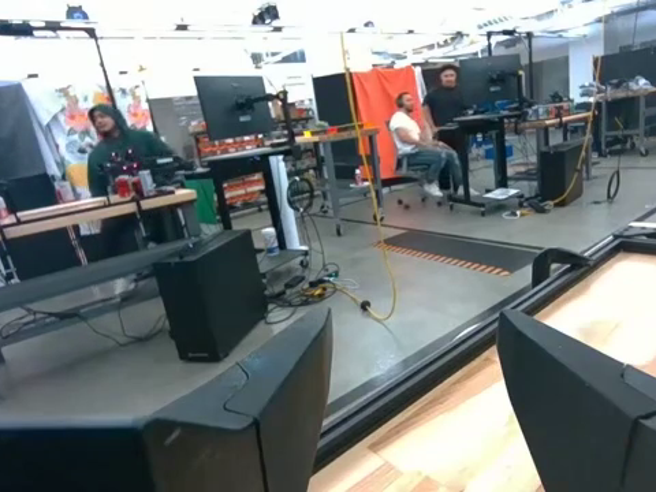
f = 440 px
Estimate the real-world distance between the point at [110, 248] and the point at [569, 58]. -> Just about 517cm.
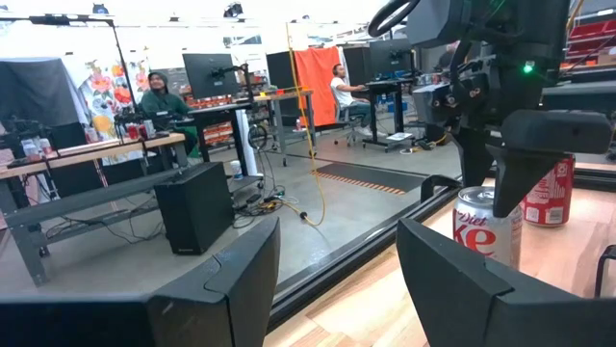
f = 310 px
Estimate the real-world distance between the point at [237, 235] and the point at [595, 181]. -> Just about 239cm.
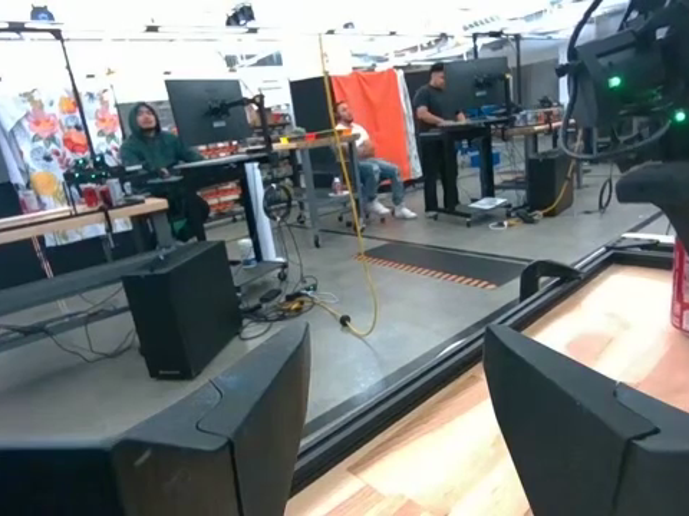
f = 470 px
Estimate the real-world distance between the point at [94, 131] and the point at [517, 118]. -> Just about 337cm.
